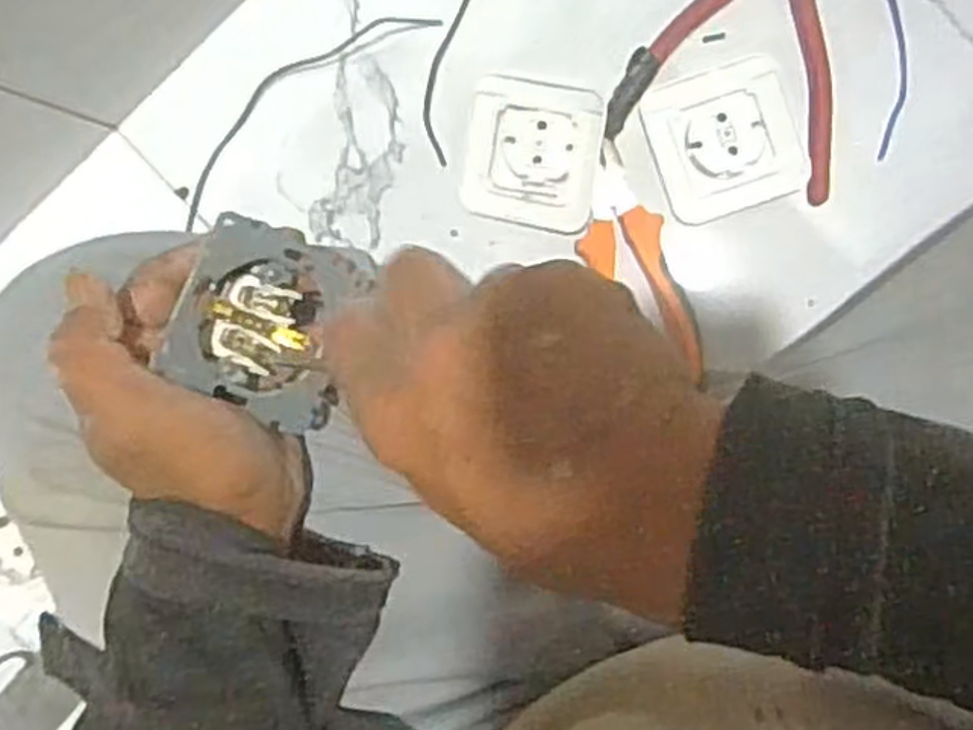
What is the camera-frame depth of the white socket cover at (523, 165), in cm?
53.6
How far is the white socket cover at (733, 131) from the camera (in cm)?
53.0
